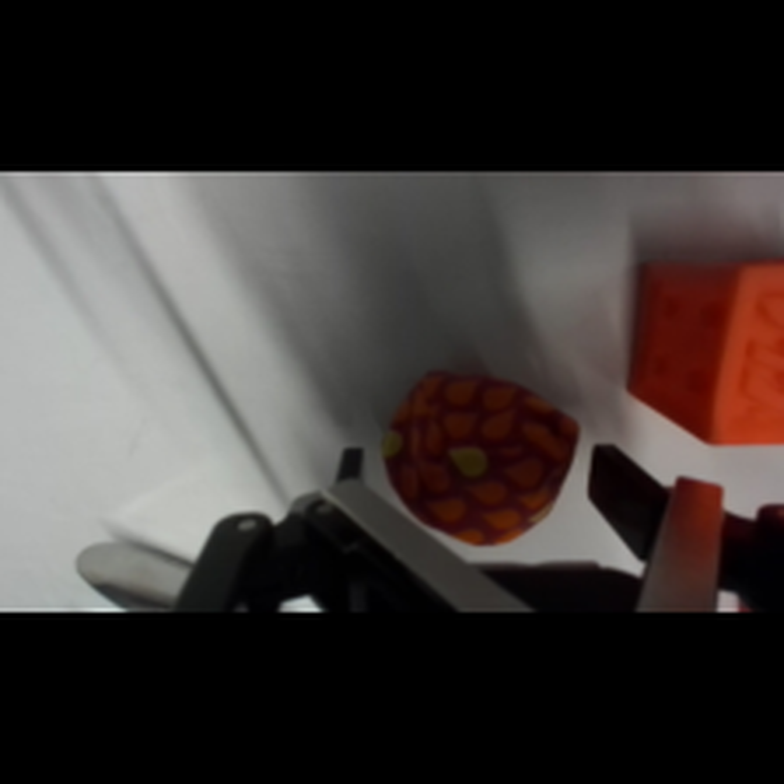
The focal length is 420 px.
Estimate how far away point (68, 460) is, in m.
0.197
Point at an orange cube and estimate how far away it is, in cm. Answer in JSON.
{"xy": [708, 351], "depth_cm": 13.7}
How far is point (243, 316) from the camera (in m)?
0.174
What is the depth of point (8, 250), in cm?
16.9
